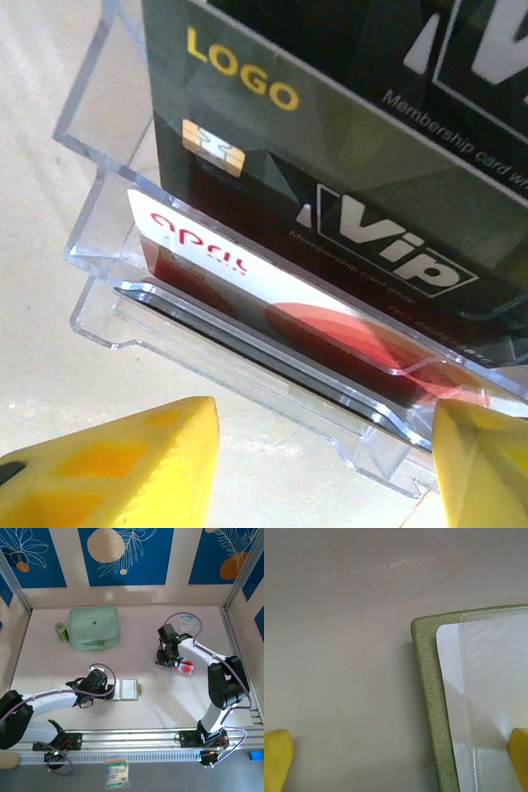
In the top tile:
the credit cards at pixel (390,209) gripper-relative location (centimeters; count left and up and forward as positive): -0.9, +5.0, -0.6
